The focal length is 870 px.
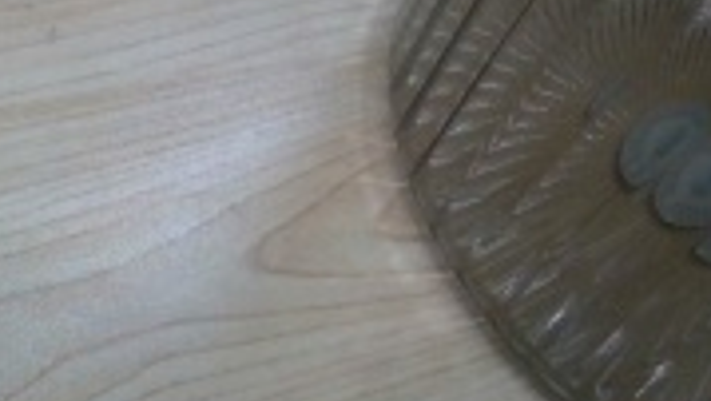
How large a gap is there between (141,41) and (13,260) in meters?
0.059

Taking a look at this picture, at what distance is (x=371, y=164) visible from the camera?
0.184 m

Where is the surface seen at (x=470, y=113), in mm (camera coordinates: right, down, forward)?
(21, -16, 166)

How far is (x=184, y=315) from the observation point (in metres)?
0.146

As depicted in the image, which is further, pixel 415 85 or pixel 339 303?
pixel 415 85

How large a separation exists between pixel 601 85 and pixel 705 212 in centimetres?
2.5

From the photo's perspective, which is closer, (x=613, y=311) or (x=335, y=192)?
(x=613, y=311)

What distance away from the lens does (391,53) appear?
0.639 ft

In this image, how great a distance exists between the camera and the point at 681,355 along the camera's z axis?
151mm

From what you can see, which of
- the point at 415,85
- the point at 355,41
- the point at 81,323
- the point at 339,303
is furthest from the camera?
the point at 355,41

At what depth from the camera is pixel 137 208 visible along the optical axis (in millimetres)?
154

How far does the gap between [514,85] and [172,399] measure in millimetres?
80

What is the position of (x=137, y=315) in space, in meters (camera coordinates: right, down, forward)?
(-0.037, 0.020, 0.142)

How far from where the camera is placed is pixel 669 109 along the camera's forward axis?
5.45 inches

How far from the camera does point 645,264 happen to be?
0.148 metres

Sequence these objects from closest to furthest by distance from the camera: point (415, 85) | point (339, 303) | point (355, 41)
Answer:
1. point (339, 303)
2. point (415, 85)
3. point (355, 41)

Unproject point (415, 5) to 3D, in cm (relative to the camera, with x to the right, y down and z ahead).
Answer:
(1.2, -4.1, 18.7)

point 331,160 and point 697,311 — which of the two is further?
point 331,160

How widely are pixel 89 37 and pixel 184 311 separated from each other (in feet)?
0.209

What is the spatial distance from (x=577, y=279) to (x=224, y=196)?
0.065 meters

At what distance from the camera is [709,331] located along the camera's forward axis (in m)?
0.147

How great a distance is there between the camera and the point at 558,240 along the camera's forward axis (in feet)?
0.514

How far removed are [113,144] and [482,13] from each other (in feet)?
0.236
